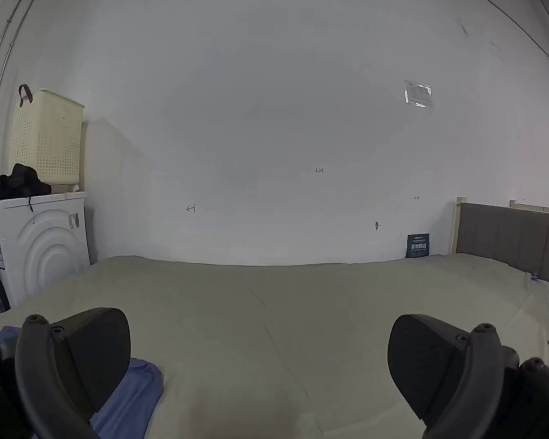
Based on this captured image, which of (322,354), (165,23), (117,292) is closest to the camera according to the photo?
(322,354)

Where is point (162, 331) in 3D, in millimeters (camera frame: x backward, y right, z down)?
(-508, -283, 294)

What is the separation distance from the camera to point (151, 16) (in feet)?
3.05

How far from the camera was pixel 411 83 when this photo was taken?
1.08 metres

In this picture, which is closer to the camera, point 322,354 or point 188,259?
point 322,354

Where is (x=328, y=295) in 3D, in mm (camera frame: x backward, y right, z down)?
(-779, 191, 268)

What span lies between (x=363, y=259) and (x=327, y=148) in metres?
0.62

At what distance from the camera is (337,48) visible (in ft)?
3.39

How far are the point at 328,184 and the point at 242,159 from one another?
448mm

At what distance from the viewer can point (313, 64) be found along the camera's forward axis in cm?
104.3

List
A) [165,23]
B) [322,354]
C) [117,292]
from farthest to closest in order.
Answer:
[165,23]
[117,292]
[322,354]

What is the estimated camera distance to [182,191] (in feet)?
3.61

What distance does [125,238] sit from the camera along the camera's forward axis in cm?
111.1

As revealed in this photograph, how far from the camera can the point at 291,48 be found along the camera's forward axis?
1022mm

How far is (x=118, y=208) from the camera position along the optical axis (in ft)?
3.57

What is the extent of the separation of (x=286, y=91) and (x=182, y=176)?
68.7 centimetres

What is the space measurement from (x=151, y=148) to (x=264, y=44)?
0.83 m

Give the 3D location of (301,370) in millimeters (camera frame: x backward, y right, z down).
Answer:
(-414, 58, 313)

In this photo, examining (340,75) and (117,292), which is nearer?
(117,292)

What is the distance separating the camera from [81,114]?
90.2 cm

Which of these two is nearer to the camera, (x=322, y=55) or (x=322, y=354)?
(x=322, y=354)

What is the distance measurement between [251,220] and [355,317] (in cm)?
69.0

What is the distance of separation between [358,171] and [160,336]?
111.1cm
